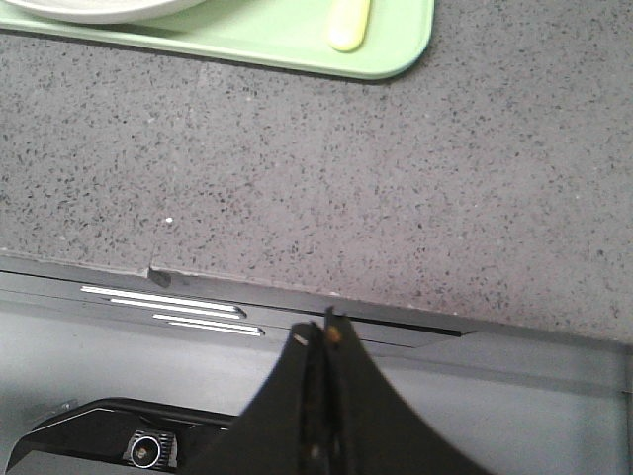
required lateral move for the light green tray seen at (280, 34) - Left
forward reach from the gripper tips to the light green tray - 21.6 cm
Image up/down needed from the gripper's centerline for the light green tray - Up
